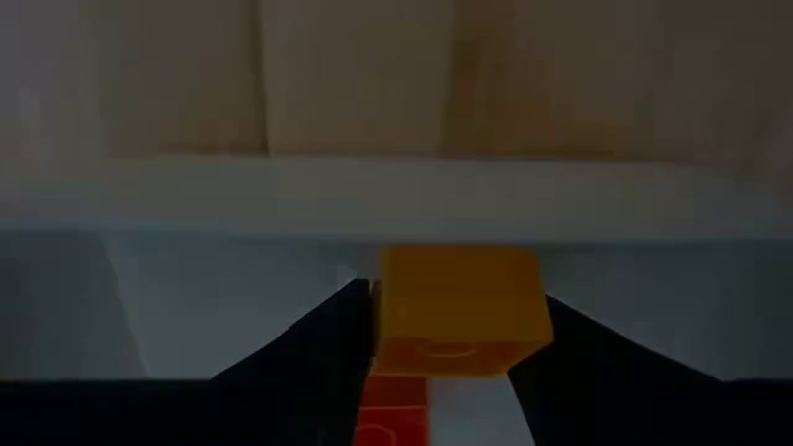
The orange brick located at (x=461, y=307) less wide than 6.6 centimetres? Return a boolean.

true

